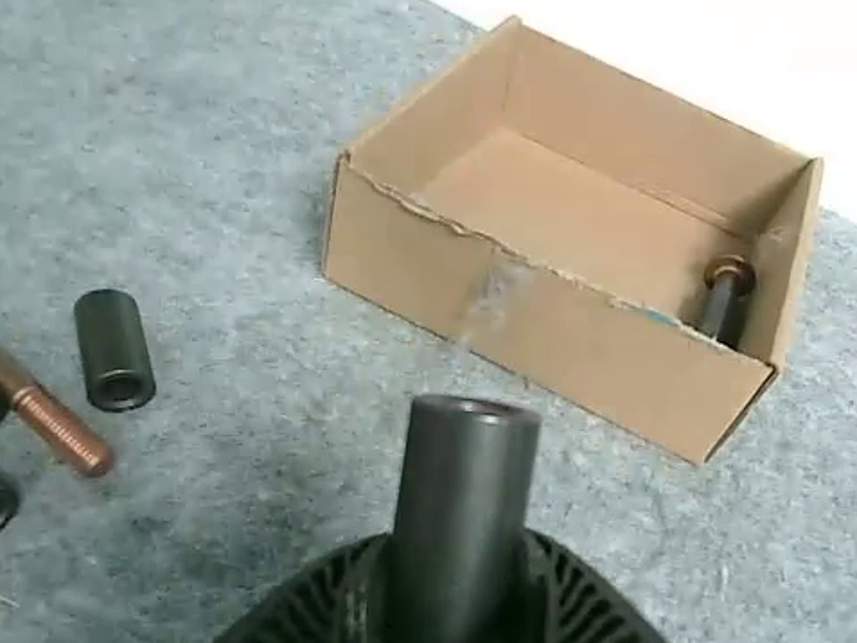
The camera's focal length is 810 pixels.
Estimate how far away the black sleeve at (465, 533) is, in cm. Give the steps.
Physical span ≈ 1.8 cm
Edges: (393, 523), (521, 541)
Apparent span = √((521 - 393)² + (541 - 523)²) = 129 px
Distance from the camera = focal length · physical span / apparent span = 810 · 1.8 / 129 = 11.3 cm
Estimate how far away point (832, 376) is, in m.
0.328
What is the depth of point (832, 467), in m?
0.292
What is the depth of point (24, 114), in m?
0.301
